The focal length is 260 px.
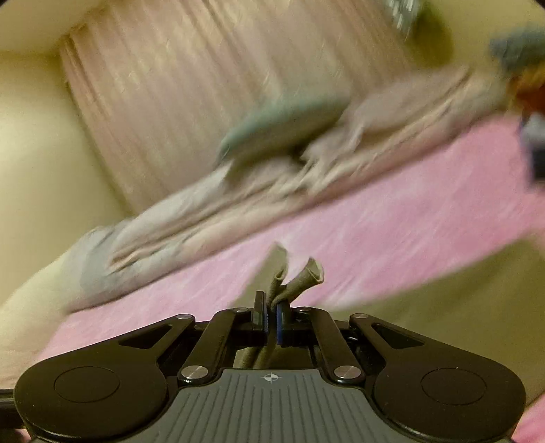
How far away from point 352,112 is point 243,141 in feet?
1.001

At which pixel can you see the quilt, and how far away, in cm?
[209,216], 72.2 cm

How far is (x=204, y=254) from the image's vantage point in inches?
28.32

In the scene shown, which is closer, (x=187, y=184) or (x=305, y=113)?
(x=305, y=113)

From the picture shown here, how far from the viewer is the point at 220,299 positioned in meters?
0.479

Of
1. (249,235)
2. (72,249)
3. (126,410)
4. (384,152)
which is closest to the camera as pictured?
(126,410)

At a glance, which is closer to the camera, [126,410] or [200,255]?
[126,410]

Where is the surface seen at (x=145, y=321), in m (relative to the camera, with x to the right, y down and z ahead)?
(-0.307, 0.237, 0.542)

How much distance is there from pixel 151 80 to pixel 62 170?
0.968 metres

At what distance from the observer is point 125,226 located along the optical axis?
0.828 meters

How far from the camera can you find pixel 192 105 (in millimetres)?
1710

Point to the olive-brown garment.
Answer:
(296, 282)

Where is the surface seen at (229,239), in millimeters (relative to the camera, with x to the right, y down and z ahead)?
(-115, 48, 698)

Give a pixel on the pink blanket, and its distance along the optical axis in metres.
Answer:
[411,216], 0.394 metres

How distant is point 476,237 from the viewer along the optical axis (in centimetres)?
26.3

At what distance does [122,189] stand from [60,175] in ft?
1.936

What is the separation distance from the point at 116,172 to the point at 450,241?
226.6 centimetres

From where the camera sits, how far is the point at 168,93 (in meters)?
1.673

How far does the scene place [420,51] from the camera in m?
1.432

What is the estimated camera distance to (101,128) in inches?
68.64
